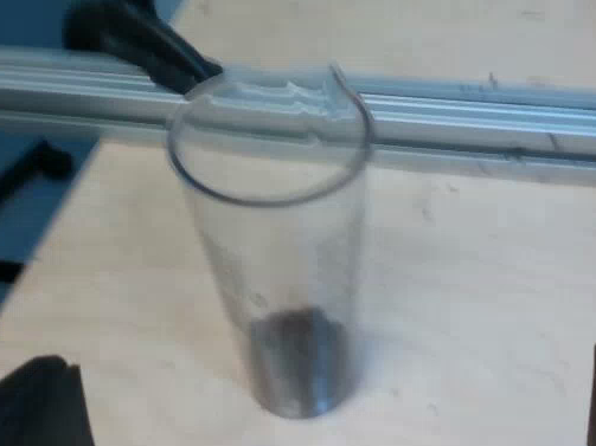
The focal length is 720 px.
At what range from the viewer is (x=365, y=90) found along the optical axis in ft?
1.092

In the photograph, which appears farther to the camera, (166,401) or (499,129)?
(499,129)

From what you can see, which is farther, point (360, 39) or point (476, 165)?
point (360, 39)

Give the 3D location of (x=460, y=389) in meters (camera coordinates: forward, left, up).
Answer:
(0.253, -0.058, -0.060)

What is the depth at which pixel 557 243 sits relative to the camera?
297mm

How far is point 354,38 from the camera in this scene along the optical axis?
1.346ft

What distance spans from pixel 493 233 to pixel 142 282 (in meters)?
0.148

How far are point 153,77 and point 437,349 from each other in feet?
0.596

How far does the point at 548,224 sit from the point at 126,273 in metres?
0.179

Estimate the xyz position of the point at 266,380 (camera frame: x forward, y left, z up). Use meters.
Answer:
(0.238, 0.011, -0.052)

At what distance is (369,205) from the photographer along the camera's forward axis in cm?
32.0

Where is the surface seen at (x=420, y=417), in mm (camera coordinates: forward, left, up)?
(247, -42, -68)

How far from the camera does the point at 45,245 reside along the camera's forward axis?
31.3cm

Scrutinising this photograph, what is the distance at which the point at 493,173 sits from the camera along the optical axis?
0.325 metres

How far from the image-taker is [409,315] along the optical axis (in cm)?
27.7

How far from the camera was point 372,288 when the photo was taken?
28.7cm

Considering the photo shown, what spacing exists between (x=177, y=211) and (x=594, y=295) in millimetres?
179

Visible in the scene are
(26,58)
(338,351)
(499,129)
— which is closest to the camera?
(338,351)

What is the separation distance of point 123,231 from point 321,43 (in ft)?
0.545

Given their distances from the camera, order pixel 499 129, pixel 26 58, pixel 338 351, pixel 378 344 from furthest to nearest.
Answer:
pixel 26 58, pixel 499 129, pixel 378 344, pixel 338 351

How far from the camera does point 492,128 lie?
31.0 cm

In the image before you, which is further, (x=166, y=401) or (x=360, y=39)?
(x=360, y=39)

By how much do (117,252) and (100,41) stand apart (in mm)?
111
